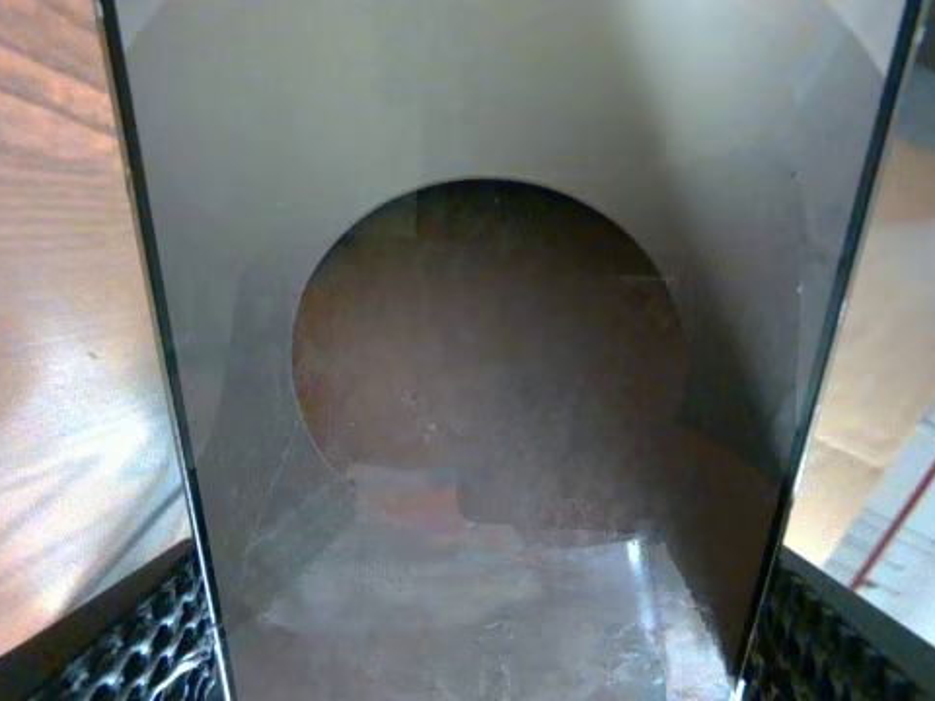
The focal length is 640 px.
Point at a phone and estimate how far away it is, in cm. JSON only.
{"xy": [503, 205], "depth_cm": 6.6}
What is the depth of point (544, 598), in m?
0.09
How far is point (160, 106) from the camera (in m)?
0.06
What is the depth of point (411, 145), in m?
0.06
